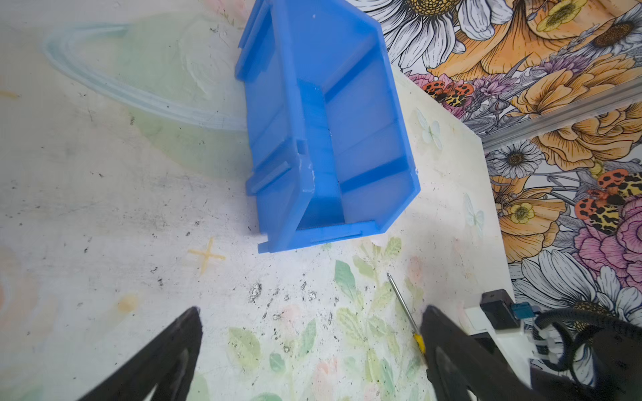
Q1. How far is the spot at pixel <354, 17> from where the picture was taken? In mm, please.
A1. 256mm.

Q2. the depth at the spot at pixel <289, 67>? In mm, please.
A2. 175mm.

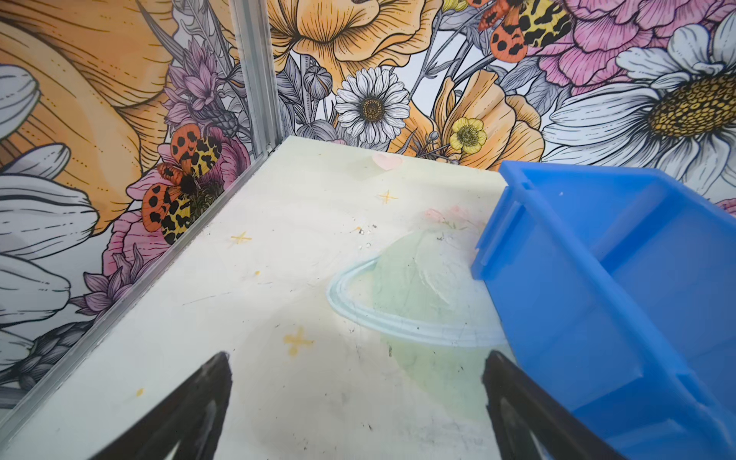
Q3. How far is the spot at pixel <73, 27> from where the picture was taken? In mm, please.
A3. 205mm.

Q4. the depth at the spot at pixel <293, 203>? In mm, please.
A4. 348mm.

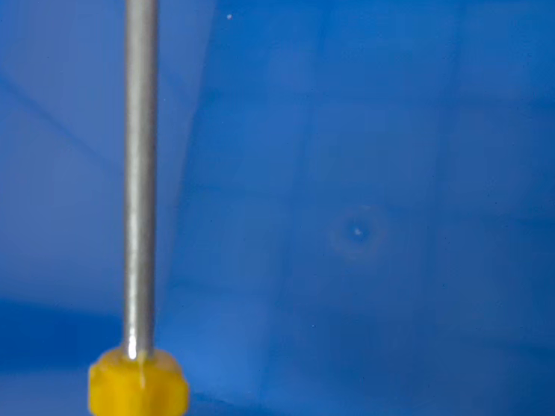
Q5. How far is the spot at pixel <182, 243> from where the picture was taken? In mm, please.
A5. 182mm.

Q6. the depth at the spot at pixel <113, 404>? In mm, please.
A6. 76mm.

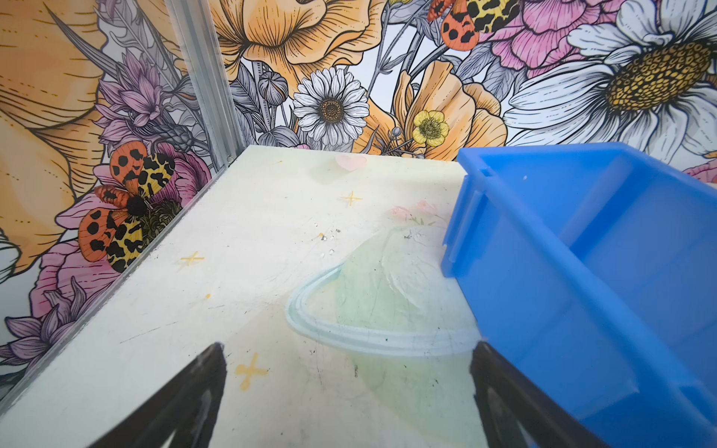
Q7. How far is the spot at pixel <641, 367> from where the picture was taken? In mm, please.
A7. 92mm.

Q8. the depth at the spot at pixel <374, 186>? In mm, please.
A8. 370mm.

